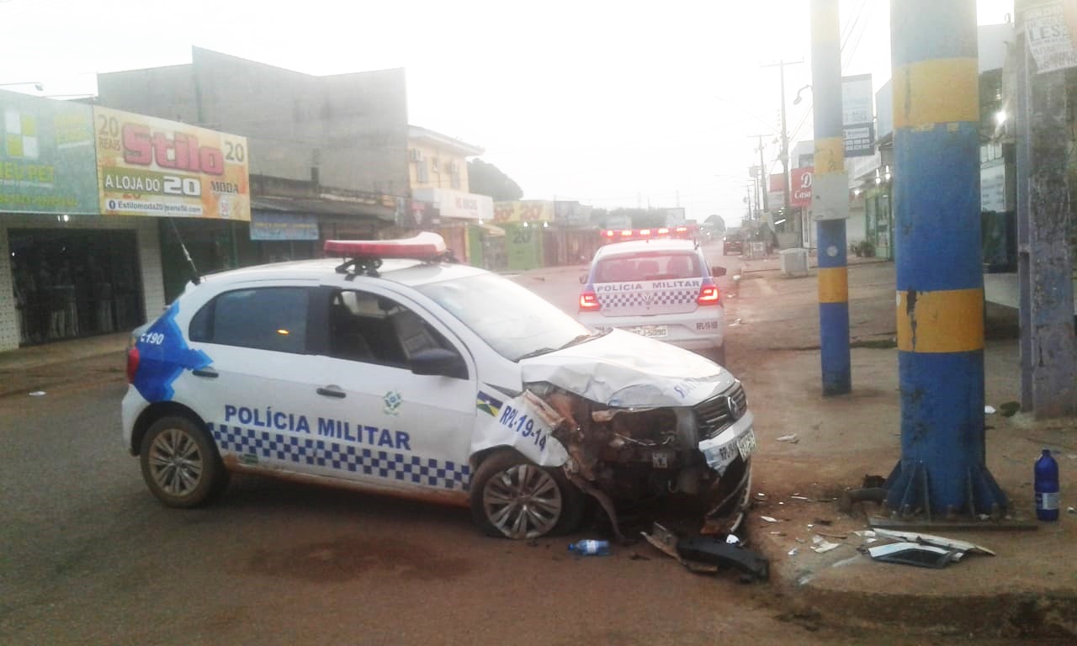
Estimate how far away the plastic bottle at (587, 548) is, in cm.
543.8
